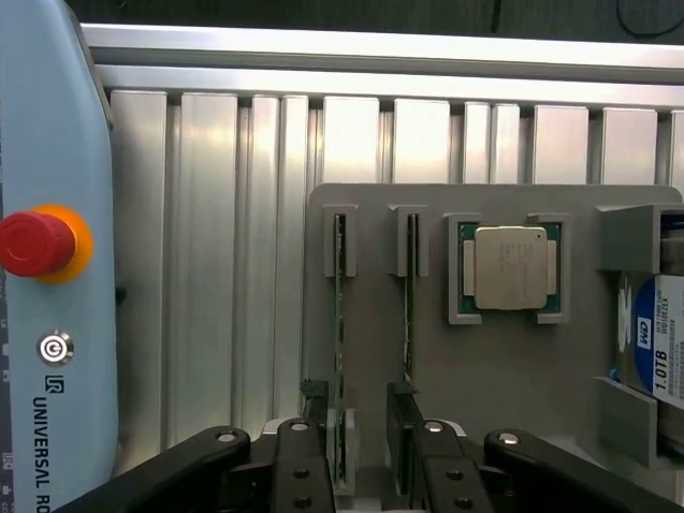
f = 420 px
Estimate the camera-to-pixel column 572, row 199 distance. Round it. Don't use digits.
twenty-three centimetres
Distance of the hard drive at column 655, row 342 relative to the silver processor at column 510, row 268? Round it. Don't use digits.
seven centimetres
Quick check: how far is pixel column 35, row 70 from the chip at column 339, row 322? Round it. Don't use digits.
nineteen centimetres
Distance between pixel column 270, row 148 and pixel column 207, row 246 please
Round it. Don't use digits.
seven centimetres
